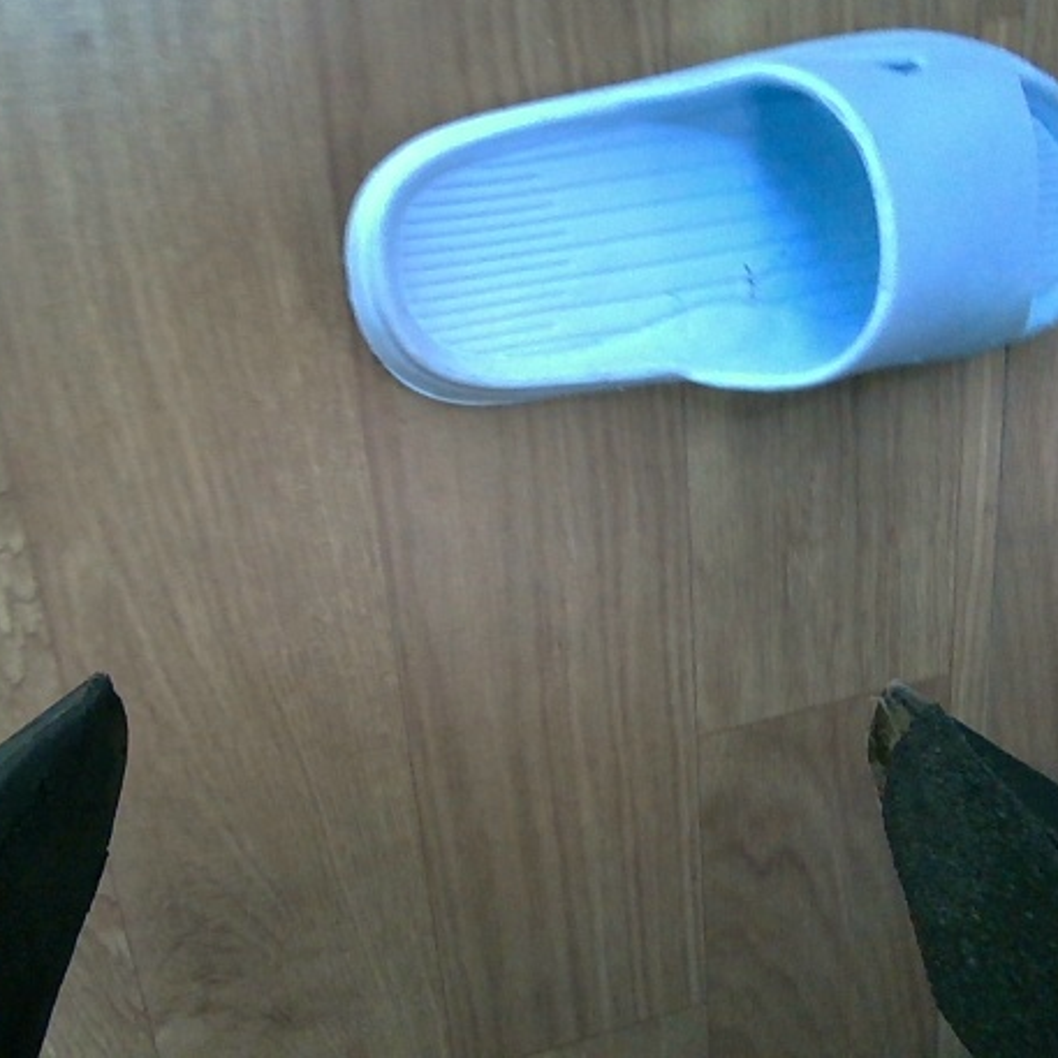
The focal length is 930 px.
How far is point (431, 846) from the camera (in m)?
0.331
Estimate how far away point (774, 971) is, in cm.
37.2
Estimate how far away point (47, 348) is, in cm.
27.0
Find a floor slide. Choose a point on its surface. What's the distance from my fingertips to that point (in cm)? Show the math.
Where the fingertips would meet: pixel (490, 710), depth: about 10.2 cm
Floor slide: pixel (735, 211), depth: about 27.9 cm
Forward = object depth - fingertip depth = 27.9 - 10.2 = 17.7 cm
Right of the fingertips: about 9.0 cm
Down from the fingertips: about -11.4 cm
Straight-line distance = sqrt(forward^2 + right^2 + down^2) = sqrt(17.7^2 + 9.0^2 + (-11.4)^2) = 22.9 cm
